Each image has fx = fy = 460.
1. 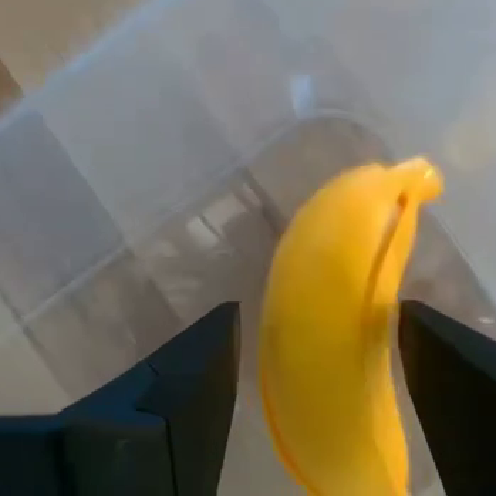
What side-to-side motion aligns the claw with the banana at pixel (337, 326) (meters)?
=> right by 0.003
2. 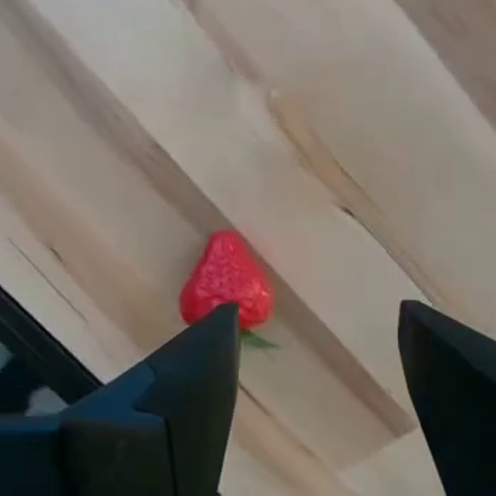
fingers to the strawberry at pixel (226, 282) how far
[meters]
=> 0.050
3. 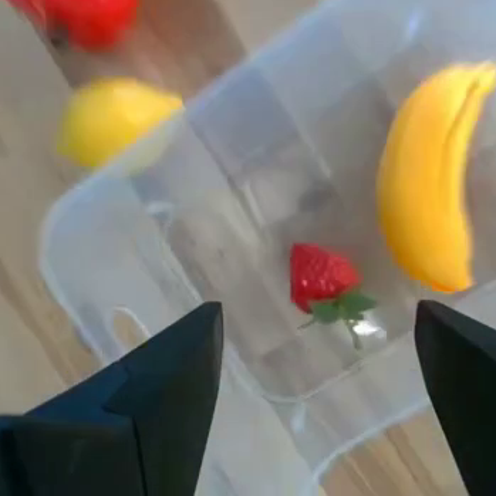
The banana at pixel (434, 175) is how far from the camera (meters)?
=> 0.187
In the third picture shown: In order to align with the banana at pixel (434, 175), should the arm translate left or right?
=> right
